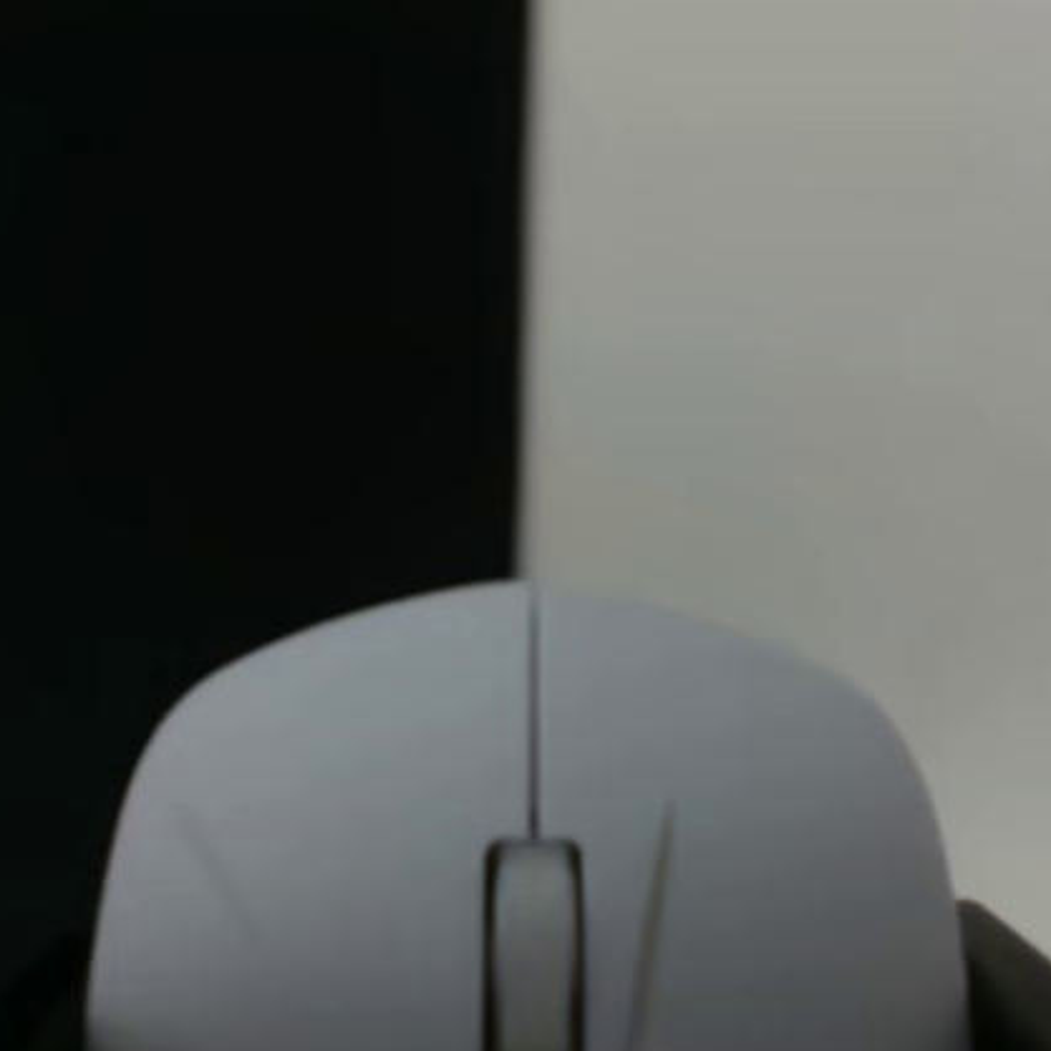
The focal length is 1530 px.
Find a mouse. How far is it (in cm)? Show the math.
Pixel: (528, 933)
Edges: (104, 892), (951, 892)
Size in pixels = 951 − 104 = 847 px
Physical size ≈ 5.7 cm
Depth = focal length × physical size / size in pixels = 1530 × 5.7 / 847 = 10.3 cm
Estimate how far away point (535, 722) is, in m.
0.103
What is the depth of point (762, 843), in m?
0.102
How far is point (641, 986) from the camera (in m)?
0.100
